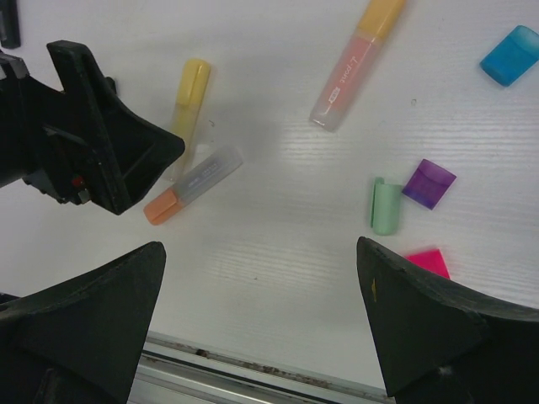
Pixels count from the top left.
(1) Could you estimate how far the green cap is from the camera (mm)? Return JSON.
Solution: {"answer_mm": 257}
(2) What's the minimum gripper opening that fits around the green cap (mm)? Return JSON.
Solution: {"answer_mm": 20}
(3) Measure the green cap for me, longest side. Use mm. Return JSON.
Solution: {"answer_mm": 41}
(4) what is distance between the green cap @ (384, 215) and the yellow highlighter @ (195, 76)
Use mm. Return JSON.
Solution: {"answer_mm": 206}
